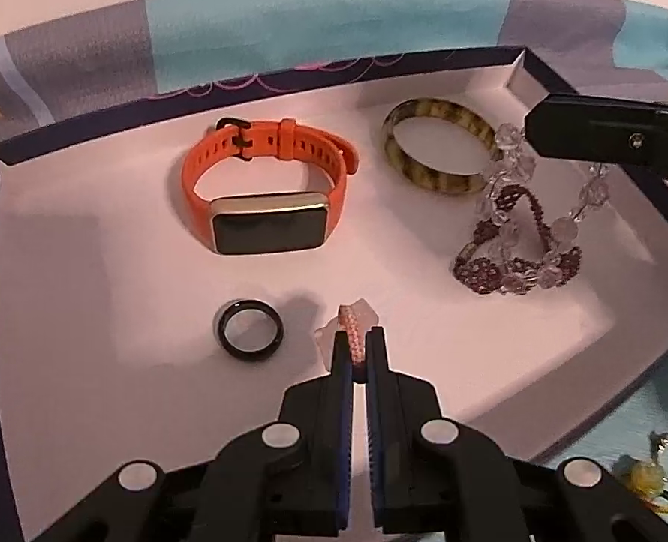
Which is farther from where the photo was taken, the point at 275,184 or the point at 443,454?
the point at 275,184

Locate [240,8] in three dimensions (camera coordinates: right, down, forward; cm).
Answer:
(-5.4, -14.5, 22.4)

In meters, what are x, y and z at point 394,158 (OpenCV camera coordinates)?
(0.027, -0.051, 0.204)

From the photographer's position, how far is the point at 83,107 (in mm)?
226

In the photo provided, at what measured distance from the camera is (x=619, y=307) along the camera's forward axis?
178mm

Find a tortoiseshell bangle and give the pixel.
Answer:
(439, 157)

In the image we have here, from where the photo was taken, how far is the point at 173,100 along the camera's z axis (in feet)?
0.597

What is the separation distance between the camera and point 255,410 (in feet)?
0.465

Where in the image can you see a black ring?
(251, 329)

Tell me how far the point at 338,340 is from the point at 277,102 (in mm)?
131

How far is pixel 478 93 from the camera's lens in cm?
25.0

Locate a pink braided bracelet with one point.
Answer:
(353, 329)

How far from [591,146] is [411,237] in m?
0.083

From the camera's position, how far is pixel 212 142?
18.4 centimetres

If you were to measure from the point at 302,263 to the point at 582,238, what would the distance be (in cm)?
13.3

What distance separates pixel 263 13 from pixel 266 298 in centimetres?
16.9

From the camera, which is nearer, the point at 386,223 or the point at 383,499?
the point at 383,499

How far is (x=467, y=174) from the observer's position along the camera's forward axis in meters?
0.211

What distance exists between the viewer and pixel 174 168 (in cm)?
19.2

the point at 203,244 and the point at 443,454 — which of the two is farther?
the point at 203,244

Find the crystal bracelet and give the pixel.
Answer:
[510,183]

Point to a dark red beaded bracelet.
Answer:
[503,258]

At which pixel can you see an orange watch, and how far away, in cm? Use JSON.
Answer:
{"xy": [270, 198], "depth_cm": 15.7}
